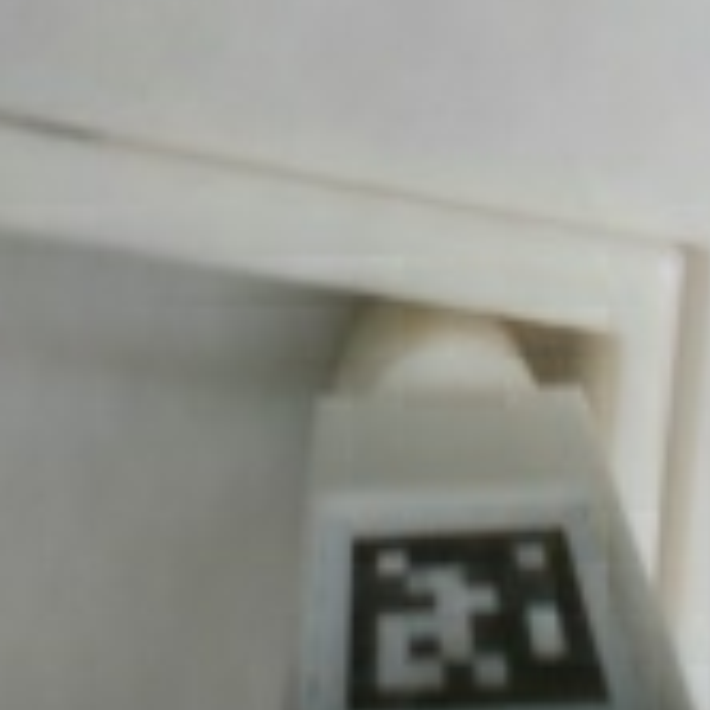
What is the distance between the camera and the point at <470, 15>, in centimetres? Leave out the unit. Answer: 11.4
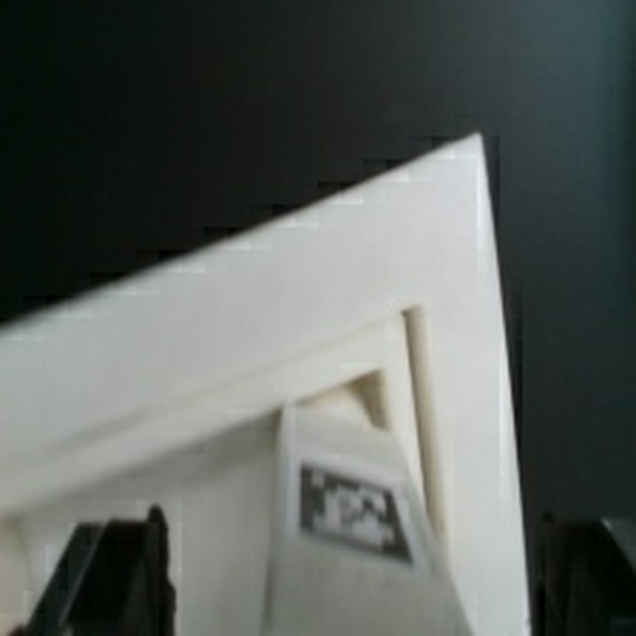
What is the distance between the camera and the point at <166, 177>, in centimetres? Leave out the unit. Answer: 13.8
